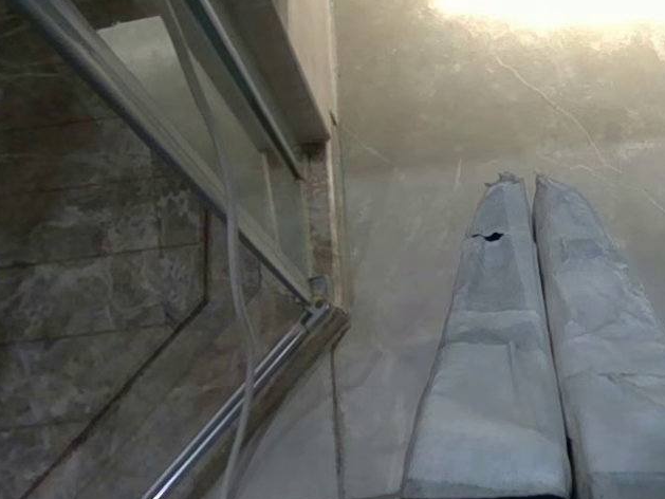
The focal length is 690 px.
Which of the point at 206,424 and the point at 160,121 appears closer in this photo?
the point at 160,121

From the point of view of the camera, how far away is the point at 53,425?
0.669 meters

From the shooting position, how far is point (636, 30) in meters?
0.721

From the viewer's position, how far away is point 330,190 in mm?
688

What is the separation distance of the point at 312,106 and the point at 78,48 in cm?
37.1

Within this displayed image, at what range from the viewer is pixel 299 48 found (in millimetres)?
594

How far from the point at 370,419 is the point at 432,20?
0.453 metres

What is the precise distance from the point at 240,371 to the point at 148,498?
0.416 ft

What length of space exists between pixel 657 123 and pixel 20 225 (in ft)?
2.191

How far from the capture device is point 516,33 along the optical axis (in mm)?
751

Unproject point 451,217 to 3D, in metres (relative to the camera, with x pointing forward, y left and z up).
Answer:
(0.691, -0.124, 0.033)

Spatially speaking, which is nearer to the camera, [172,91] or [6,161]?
[172,91]

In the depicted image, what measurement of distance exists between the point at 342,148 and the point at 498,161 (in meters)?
0.170

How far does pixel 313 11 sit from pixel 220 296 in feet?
0.953

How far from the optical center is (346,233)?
0.705 meters

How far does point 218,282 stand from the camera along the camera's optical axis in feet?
2.257

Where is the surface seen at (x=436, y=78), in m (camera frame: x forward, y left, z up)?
(0.751, -0.117, 0.191)

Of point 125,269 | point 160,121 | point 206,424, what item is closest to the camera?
point 160,121

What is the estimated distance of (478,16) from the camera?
76.8 cm

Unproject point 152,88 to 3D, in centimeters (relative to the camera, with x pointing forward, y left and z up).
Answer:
(35.9, 8.6, 8.0)

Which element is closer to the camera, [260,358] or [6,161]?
[260,358]

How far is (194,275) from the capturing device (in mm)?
698

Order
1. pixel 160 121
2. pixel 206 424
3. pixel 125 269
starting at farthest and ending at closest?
pixel 125 269 > pixel 206 424 > pixel 160 121
